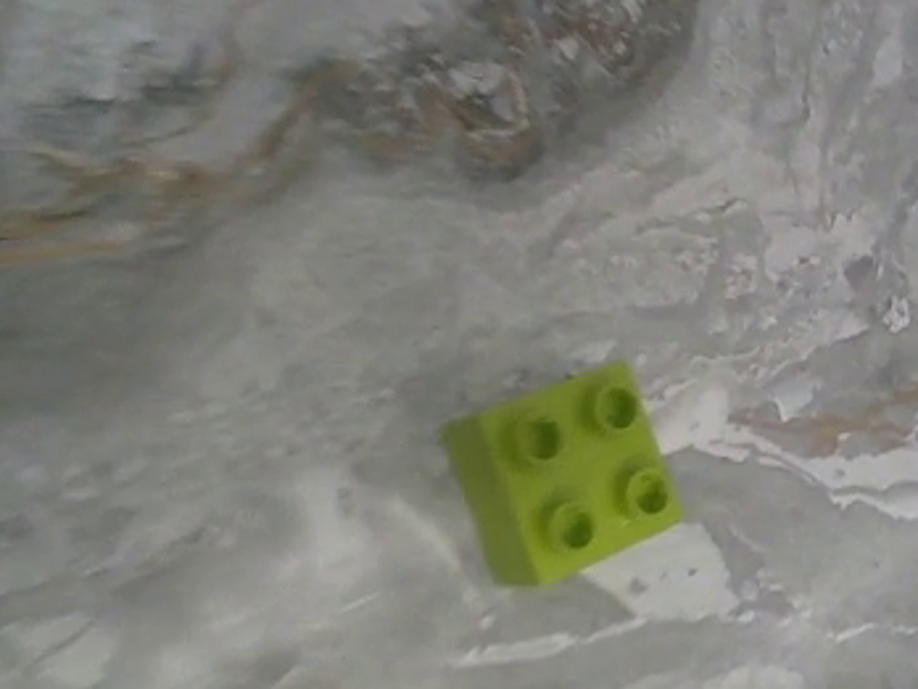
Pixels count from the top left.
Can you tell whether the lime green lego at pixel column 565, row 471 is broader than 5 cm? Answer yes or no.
No
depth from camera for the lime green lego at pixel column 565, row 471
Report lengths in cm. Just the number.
18.0
